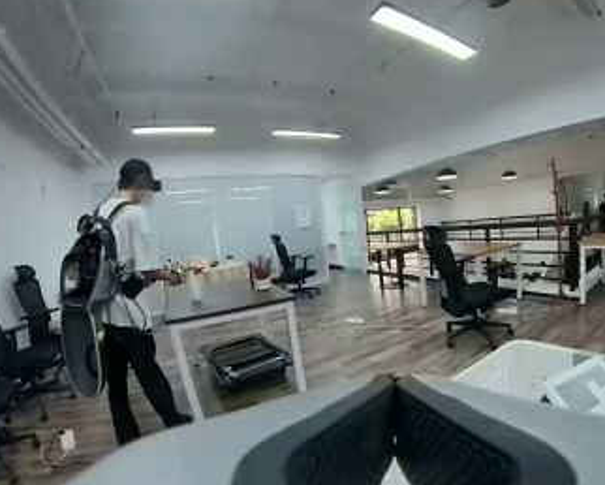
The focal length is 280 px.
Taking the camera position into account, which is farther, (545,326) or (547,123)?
(547,123)

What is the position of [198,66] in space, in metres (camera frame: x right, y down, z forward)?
(-1.654, -2.518, 3.917)

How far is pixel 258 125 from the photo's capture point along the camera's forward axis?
18.152ft

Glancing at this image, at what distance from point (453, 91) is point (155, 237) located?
562.8 centimetres

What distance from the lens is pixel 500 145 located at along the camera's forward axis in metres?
3.226

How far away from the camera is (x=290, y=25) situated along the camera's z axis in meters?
3.081

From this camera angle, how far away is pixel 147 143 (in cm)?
506.8

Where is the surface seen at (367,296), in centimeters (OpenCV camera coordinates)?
(102.0, 87.8, 448.3)

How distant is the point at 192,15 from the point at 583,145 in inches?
313.33

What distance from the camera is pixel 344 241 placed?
5879 millimetres

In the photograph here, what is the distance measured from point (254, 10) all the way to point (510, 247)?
4.144m

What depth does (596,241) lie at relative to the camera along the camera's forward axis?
204.3cm

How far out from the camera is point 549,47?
217.7 cm

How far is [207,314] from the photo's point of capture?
1811 millimetres

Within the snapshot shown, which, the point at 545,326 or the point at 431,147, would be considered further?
the point at 431,147

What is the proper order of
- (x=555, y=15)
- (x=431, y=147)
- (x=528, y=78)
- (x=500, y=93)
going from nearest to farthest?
(x=555, y=15), (x=528, y=78), (x=500, y=93), (x=431, y=147)

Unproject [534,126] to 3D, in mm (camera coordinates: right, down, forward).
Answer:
(2815, -1526, 2618)

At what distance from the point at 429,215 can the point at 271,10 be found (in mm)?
4720

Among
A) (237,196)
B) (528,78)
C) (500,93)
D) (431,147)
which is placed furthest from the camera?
(237,196)

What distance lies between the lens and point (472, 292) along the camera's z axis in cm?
204.9

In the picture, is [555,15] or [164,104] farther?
[164,104]

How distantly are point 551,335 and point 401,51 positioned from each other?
13.547ft

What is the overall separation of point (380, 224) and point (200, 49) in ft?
13.592
